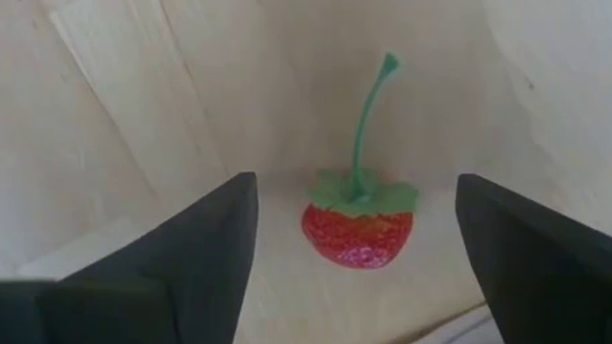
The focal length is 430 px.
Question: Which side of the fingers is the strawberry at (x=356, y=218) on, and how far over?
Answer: It's 0.2 centimetres right.

